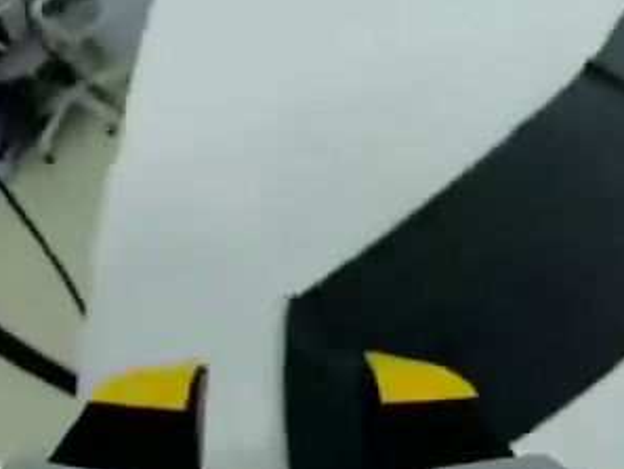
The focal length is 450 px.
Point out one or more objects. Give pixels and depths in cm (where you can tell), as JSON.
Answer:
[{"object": "black sleeve", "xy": [534, 249], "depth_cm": 18.8}, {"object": "white table", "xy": [345, 38], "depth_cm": 31.7}, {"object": "chair", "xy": [61, 38]}]

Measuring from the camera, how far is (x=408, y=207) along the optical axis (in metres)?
0.218

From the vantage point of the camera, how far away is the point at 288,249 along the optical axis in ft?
0.722

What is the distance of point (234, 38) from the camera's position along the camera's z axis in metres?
0.359

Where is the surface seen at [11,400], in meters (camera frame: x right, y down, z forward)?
(-0.865, 0.538, 1.051)

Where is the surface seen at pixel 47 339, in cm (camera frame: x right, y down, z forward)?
(-76.9, 34.2, 114.0)

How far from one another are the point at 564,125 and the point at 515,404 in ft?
0.514

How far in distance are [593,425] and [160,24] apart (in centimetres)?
49.4

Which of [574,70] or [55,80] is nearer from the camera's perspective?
[574,70]

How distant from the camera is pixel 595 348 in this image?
155mm

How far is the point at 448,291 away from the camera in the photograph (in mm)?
188

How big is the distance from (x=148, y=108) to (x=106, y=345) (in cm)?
19.7

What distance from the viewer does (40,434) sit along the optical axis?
0.982 metres

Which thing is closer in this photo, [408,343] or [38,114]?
[408,343]

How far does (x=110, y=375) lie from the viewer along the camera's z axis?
0.650ft

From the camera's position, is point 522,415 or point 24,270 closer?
point 522,415

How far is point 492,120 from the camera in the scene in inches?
9.32

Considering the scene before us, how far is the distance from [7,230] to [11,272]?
24.1 centimetres
